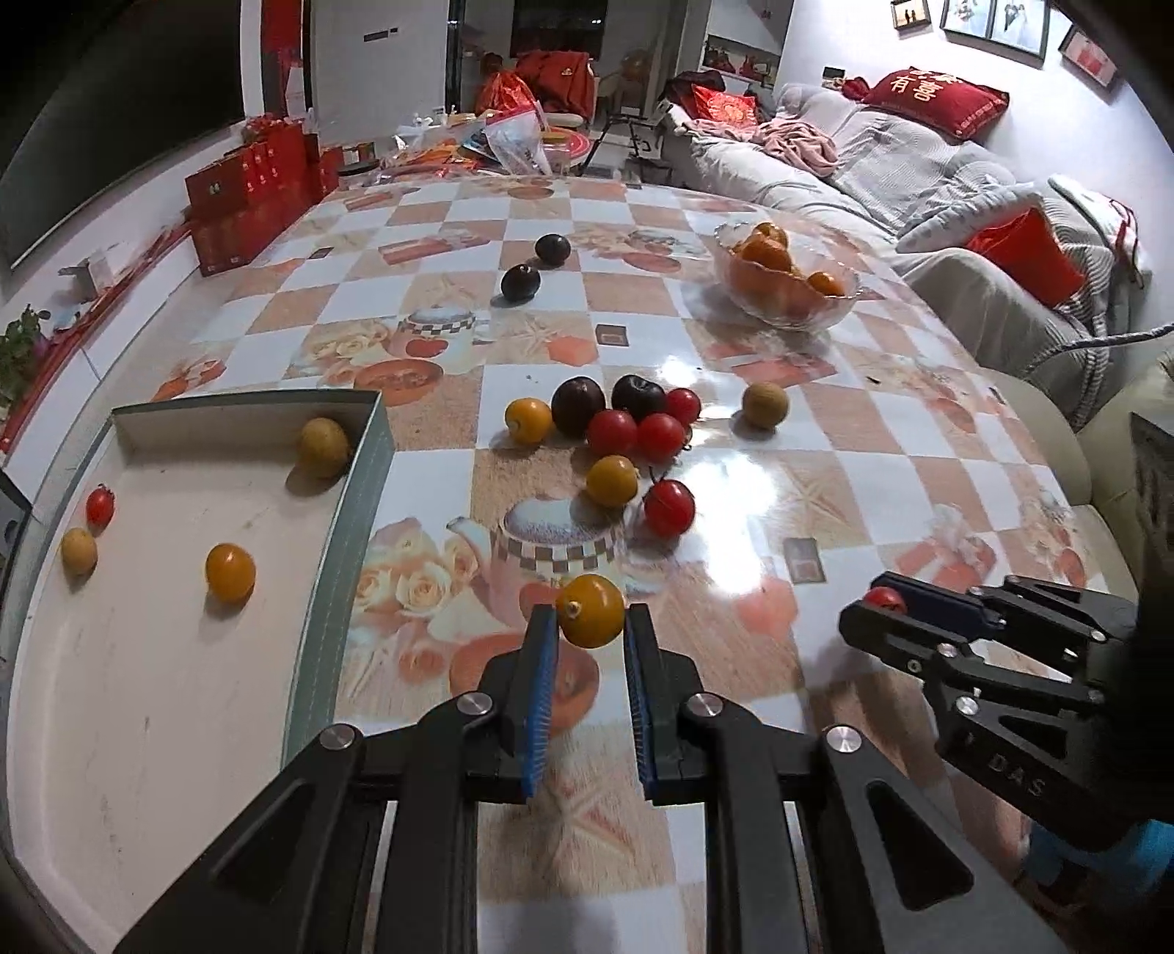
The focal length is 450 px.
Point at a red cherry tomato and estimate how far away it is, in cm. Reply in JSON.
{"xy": [613, 428], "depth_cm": 20.0}
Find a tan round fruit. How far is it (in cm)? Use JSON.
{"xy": [323, 448], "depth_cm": 17.3}
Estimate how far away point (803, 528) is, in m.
0.20
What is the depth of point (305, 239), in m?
0.35
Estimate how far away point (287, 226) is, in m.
1.68
